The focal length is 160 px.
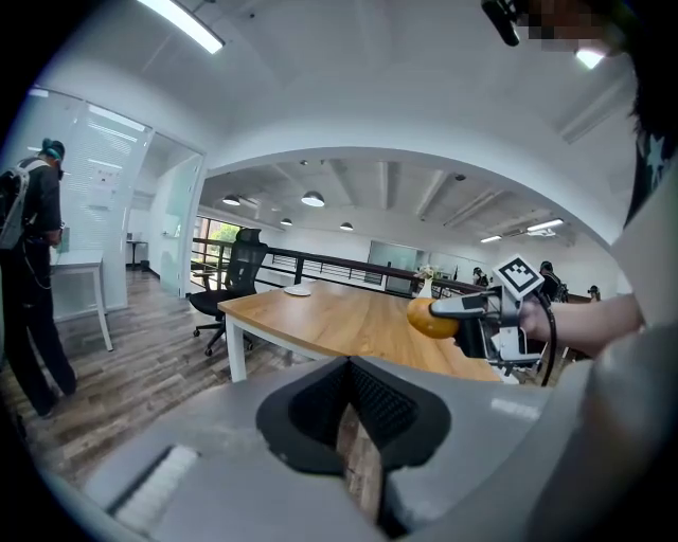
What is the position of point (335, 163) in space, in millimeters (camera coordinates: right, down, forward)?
(-176, -2894, 3655)

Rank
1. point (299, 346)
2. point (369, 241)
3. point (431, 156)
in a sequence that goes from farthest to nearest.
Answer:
1. point (369, 241)
2. point (431, 156)
3. point (299, 346)

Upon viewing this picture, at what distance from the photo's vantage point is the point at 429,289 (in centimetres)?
109.9

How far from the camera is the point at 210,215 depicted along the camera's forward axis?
4263mm

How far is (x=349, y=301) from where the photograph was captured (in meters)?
0.93

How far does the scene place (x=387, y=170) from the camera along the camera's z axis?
11.978 ft

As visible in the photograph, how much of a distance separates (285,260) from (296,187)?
3.42m

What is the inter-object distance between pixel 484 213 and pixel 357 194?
4.39m

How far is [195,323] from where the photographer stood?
146.1 centimetres

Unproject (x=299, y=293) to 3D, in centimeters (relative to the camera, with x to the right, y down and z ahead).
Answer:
(-23.1, 10.1, 84.6)

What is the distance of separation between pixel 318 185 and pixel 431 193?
11.732 ft

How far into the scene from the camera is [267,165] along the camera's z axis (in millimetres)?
3811

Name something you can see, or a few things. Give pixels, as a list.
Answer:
- person (31, 266)

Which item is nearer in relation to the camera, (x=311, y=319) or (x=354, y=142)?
(x=311, y=319)

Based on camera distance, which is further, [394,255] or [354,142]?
[394,255]

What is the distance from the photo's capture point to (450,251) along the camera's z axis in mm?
5653

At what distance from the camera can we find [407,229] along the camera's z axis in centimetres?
598.8

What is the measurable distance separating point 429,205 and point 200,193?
20.253ft
